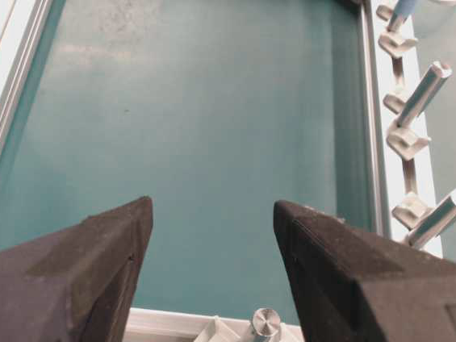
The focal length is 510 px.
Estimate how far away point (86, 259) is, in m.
0.091
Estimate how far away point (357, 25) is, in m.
0.413
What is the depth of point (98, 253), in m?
0.097
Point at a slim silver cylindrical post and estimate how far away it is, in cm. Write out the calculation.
Pixel: (451, 207)
Endpoints: (432, 211), (446, 226)
Size in pixels = sqrt((446 - 432)^2 + (226 - 211)^2) = 21 px
True size: about 1.0 cm
Depth = focal length * true size / size in pixels = 510 * 1.0 / 21 = 24.3 cm
